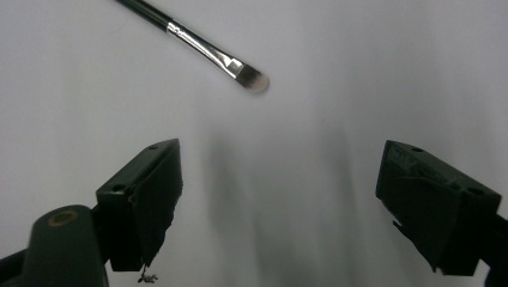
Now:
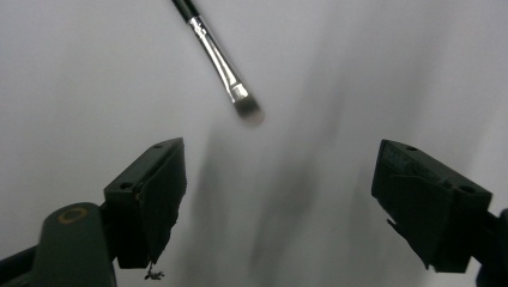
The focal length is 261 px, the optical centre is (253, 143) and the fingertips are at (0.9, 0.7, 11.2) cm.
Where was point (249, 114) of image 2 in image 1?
[253, 81]
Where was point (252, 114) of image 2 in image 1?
[256, 80]
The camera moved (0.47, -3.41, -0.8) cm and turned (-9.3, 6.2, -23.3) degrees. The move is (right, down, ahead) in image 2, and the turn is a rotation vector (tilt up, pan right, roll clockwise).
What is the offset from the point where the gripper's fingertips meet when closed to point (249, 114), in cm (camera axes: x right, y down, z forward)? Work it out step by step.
In image 1: (253, 81)
Lens distortion: small
Without the rotation = (253, 81) rotated by (9.3, -6.2, 23.3) degrees = (259, 35)
Disparity in y = 35 - 114 = -79 px
Pixels from centre = 35 - 143 = -108 px
Depth = (focal length * move down - pixels from centre * move ahead) / disparity = (261 * (-3.41) - (-108) * (-0.8)) / (-79) = (-890.01 - 86.4) / (-79) = -976.41 / (-79) = 12.4 cm
Right of the camera = (x - centre x) * depth / focal length = (249 - 253) * 12.4 / 261 = -0.2 cm
Down from the camera = (y - centre y) * depth / focal length = (114 - 143) * 12.4 / 261 = -1.4 cm
Offset = (right, down, depth) - fingertips = (-0.2, -1.4, 12.4) - (0.9, 0.7, 11.2) = (-1.1, -2.1, 1.2) cm
Is that point where the fingertips would close? no
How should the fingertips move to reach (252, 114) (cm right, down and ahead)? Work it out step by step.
In image 1: (256, 80)
Lens distortion: small
Without the rotation = (256, 80) rotated by (9.3, -6.2, 23.3) degrees = (263, 35)
Disparity in y = 35 - 114 = -79 px
Pixels from centre = 35 - 143 = -108 px
Depth = (focal length * move down - pixels from centre * move ahead) / disparity = (261 * (-3.41) - (-108) * (-0.8)) / (-79) = (-890.01 - 86.4) / (-79) = -976.41 / (-79) = 12.4 cm
Right of the camera = (x - centre x) * depth / focal length = (252 - 253) * 12.4 / 261 = 0.0 cm
Down from the camera = (y - centre y) * depth / focal length = (114 - 143) * 12.4 / 261 = -1.4 cm
Offset = (right, down, depth) - fingertips = (0.0, -1.4, 12.4) - (0.9, 0.7, 11.2) = (-0.9, -2.1, 1.2) cm
Is that point where the fingertips would close? no
